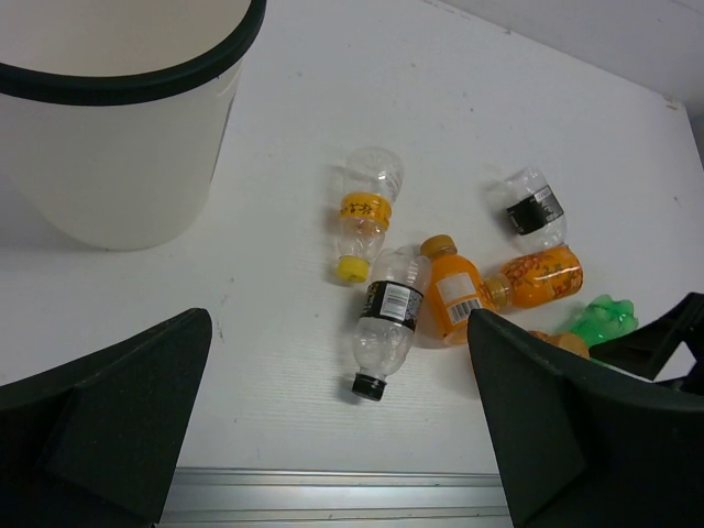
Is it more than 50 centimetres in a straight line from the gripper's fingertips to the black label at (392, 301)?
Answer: No
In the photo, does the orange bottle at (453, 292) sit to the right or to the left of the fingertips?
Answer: Right
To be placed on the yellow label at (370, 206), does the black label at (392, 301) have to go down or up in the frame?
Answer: Up
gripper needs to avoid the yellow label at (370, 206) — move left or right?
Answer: Left
